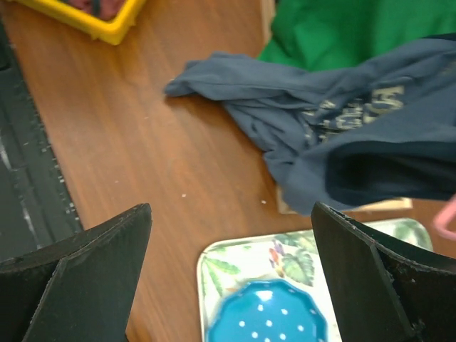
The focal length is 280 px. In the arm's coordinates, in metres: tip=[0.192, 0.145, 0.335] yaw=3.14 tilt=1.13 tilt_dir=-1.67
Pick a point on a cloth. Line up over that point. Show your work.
Cloth: at (306, 117)
Going straight down, the gripper lands at: (192, 233)
Error right in the picture ≈ 0.170 m
Error up in the picture ≈ 0.180 m
Picture right, in the arm's axes = (cos(yaw), sin(yaw)) = (cos(3.14), sin(3.14)) = (-1.000, 0.002)
Picture up, in the arm's axes = (-sin(yaw), cos(yaw)) = (-0.002, -1.000)
Move = error right × picture right + error up × picture up = 0.170 × (-1.000, 0.002) + 0.180 × (-0.002, -1.000) = (-0.170, -0.180) m
Target = tip + move = (0.192, 0.145) + (-0.170, -0.180) = (0.022, -0.035) m
Distance to move = √((-0.170)² + (-0.180)²) = 0.248 m
Already lined up (within 0.02 m)? 0.248 ≥ 0.02, so no
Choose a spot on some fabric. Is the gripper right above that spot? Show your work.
Fabric: at (325, 35)
Going straight down, the gripper lands at: (192, 233)
Error right in the picture ≈ 0.194 m
Error up in the picture ≈ 0.309 m
Picture right, in the arm's axes = (cos(yaw), sin(yaw)) = (cos(3.14), sin(3.14)) = (-1.000, 0.002)
Picture up, in the arm's axes = (-sin(yaw), cos(yaw)) = (-0.002, -1.000)
Move = error right × picture right + error up × picture up = 0.194 × (-1.000, 0.002) + 0.309 × (-0.002, -1.000) = (-0.195, -0.309) m
Target = tip + move = (0.192, 0.145) + (-0.195, -0.309) = (-0.003, -0.164) m
Distance to move = √((-0.195)² + (-0.309)²) = 0.365 m
Lined up (within 0.02 m)? 0.365 ≥ 0.02, so no
